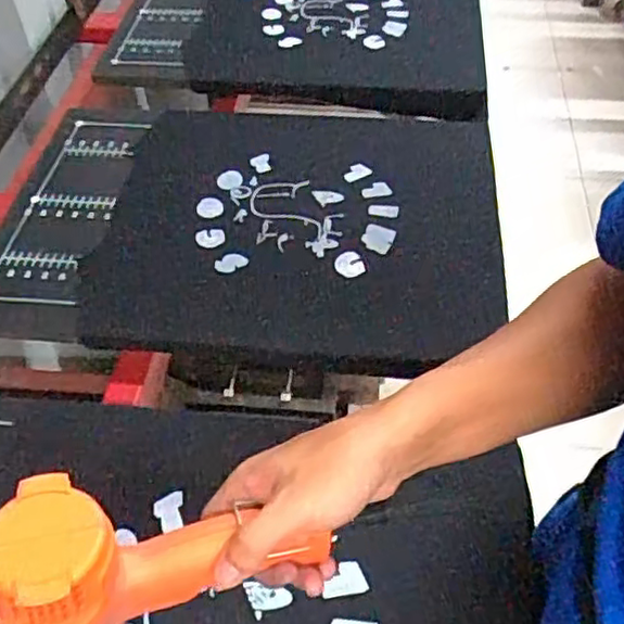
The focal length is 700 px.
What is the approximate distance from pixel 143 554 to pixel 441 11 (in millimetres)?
1107

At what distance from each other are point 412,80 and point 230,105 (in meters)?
0.337

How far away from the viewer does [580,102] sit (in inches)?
99.01

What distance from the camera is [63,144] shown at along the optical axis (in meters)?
0.963

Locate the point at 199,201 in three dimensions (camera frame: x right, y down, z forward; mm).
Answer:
(-140, -139, 867)

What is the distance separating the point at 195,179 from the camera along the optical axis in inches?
35.31

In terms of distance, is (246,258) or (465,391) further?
(246,258)

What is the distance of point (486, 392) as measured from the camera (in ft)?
1.429

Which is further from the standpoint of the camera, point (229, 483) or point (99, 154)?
point (99, 154)

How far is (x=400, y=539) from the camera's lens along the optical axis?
58.8 centimetres

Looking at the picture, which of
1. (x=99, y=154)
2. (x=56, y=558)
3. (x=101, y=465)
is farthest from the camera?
(x=99, y=154)

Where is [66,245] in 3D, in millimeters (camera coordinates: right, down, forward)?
(-297, -81, 849)

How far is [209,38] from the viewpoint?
115.9 cm

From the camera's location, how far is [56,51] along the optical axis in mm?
1171

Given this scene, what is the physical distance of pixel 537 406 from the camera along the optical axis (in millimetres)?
454

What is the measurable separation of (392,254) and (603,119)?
2048 millimetres

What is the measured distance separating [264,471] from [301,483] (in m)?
0.028

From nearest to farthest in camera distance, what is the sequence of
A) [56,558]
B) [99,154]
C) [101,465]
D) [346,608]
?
1. [56,558]
2. [346,608]
3. [101,465]
4. [99,154]

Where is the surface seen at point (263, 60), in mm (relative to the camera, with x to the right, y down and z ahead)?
(-80, -415, 1127)

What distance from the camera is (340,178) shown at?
89.7 cm

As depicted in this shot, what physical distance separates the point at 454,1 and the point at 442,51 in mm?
113

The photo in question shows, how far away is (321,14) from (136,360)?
741 mm

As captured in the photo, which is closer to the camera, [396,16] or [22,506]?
[22,506]
